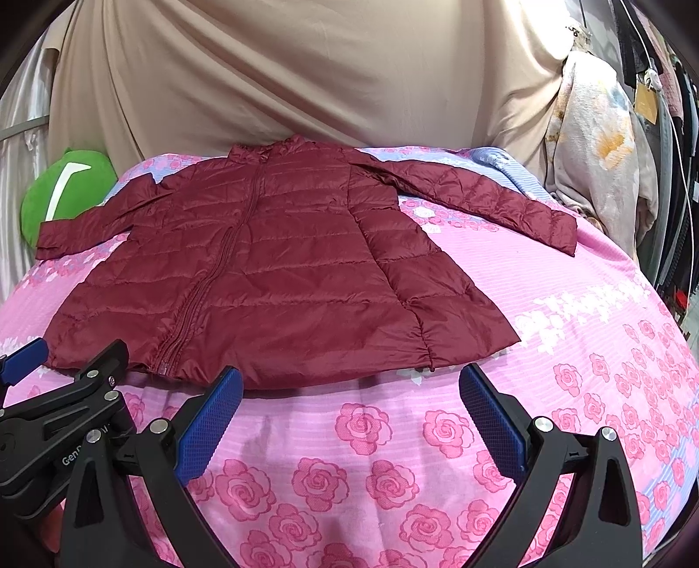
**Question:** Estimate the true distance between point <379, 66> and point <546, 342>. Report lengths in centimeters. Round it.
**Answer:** roughly 69 cm

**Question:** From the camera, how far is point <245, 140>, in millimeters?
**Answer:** roughly 633 mm

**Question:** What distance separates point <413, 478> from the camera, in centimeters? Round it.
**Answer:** roughly 15 cm

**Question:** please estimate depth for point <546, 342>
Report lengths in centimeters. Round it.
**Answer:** roughly 25 cm

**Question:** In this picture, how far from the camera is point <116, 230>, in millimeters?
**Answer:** roughly 442 mm

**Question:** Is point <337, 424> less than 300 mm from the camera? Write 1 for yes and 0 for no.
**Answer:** 1

